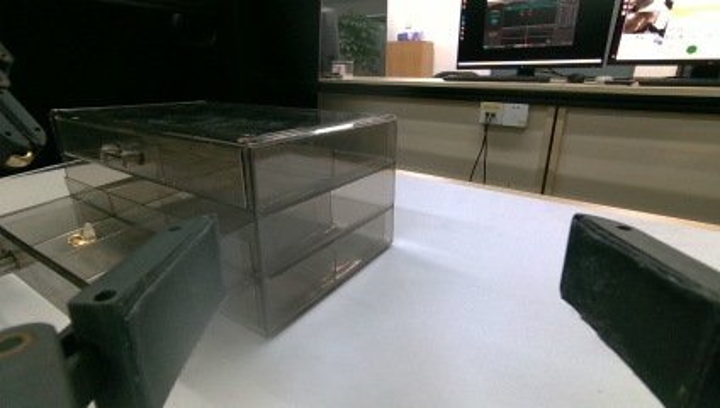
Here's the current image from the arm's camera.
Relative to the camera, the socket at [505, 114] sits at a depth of 116cm.
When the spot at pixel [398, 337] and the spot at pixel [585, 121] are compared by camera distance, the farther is the spot at pixel [585, 121].
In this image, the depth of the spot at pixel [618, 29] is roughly 107cm.
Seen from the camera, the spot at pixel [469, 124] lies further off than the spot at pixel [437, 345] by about 104cm.
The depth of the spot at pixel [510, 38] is 125cm.
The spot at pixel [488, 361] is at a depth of 20cm.
